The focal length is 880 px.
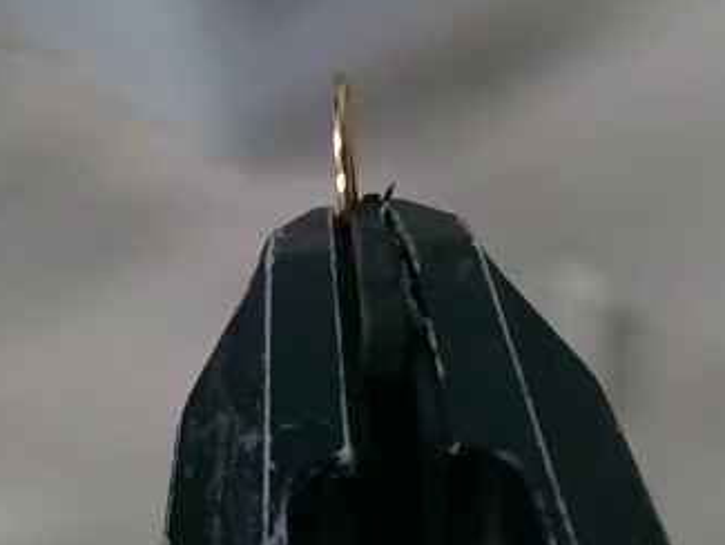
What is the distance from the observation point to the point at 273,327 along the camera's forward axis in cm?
7.1

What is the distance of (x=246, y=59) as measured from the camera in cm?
20.6

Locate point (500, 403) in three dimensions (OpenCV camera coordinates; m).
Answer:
(0.010, 0.009, 0.065)

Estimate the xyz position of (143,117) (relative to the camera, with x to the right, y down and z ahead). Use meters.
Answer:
(-0.062, -0.044, 0.242)

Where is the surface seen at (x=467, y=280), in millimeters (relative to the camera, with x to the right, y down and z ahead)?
(9, 1, 75)

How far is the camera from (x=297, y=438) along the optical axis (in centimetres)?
6.2

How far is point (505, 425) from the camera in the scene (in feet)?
0.210

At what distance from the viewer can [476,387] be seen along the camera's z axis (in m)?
0.066

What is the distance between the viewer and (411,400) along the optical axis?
0.069m

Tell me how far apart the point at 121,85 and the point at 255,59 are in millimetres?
53

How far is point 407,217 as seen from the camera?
0.084 metres

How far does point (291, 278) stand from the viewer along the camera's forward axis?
7.6cm

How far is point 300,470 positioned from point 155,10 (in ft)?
0.530

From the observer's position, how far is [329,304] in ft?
0.238
